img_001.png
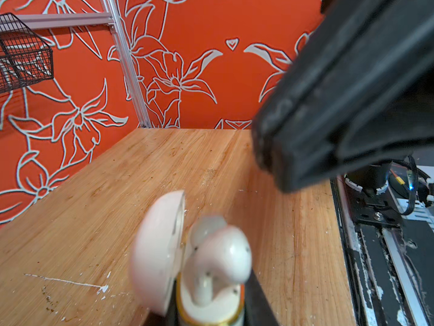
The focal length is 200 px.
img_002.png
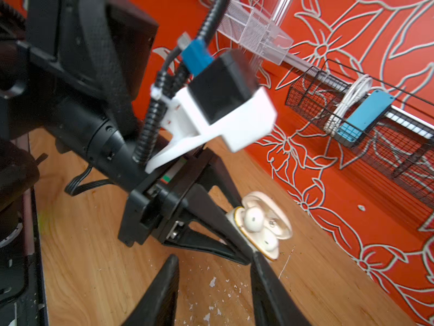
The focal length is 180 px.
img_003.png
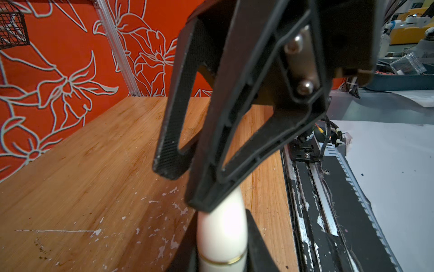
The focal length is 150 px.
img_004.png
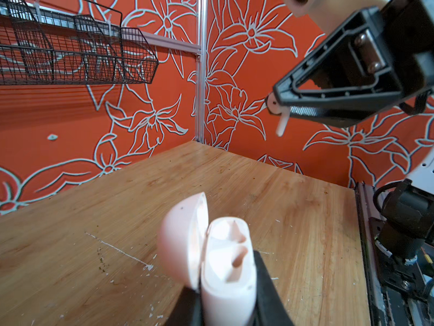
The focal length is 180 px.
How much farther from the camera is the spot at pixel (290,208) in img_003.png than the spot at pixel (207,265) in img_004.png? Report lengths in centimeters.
21.5 cm
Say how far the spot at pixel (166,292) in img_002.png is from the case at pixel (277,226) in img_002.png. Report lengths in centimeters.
12.0 cm
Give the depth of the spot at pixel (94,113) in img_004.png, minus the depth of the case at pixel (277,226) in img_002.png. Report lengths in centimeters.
38.6 cm
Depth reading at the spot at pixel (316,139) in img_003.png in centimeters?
40.3 cm
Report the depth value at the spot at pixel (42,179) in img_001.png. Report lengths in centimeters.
55.5 cm
